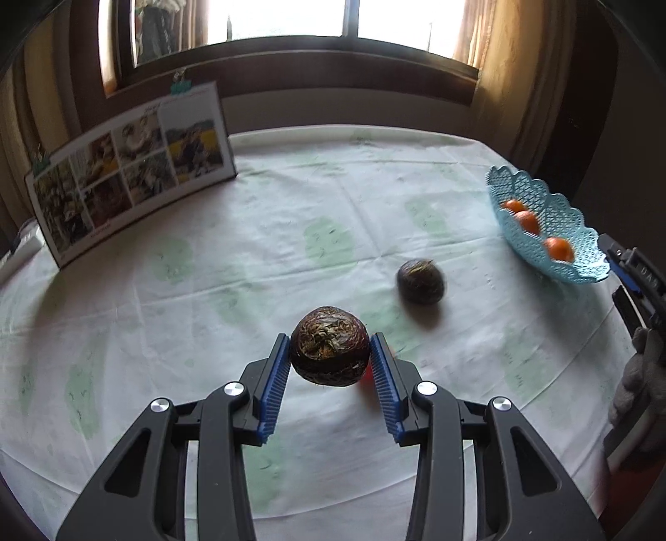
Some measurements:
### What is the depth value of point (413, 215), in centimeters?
28 cm

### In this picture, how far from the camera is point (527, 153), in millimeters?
717 mm

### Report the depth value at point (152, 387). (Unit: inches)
5 in

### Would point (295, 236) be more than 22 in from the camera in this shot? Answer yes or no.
no

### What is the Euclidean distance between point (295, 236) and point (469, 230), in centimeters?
20 cm

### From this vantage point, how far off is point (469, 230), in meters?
0.27 m

